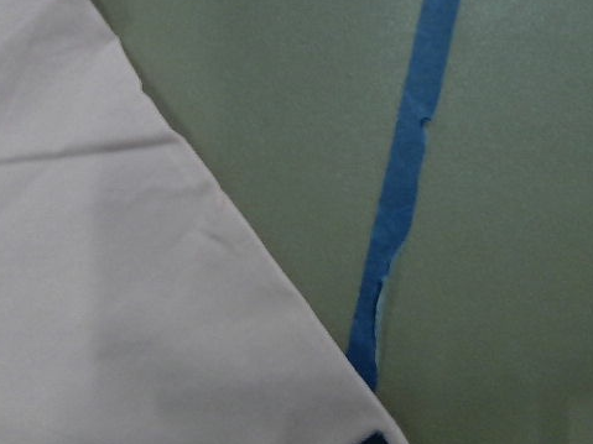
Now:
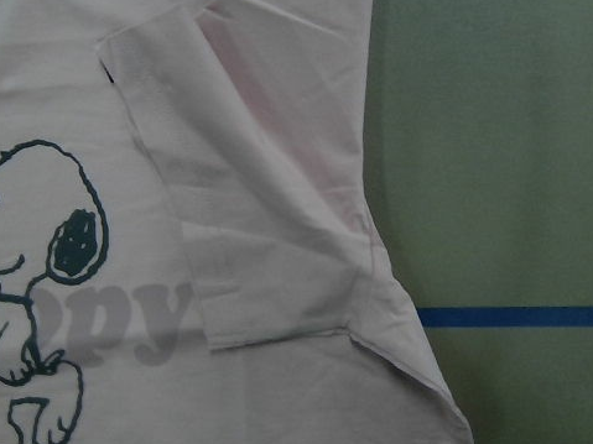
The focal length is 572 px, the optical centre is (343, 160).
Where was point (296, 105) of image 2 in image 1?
out of view
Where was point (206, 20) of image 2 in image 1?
out of view
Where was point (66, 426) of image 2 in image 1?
out of view
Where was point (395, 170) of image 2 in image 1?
out of view
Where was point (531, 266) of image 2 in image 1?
out of view
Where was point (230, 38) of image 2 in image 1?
out of view
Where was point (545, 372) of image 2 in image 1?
out of view
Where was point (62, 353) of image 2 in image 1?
out of view
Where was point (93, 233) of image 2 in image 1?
out of view
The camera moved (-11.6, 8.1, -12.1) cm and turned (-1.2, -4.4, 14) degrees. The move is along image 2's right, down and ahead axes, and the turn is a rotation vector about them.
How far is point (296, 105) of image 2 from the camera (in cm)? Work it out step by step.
Match in image 1: out of view, so can't triangulate
Depth: about 29.2 cm
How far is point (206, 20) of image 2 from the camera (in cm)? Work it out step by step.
Match in image 1: out of view, so can't triangulate
Depth: about 29.8 cm
